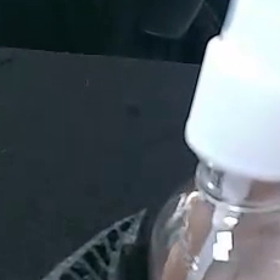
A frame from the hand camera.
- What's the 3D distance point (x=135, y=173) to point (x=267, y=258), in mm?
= 149
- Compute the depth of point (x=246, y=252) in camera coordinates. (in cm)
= 10
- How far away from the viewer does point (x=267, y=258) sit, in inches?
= 4
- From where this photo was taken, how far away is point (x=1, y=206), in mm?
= 239
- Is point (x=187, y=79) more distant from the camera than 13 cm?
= yes
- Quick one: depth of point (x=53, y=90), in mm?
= 305
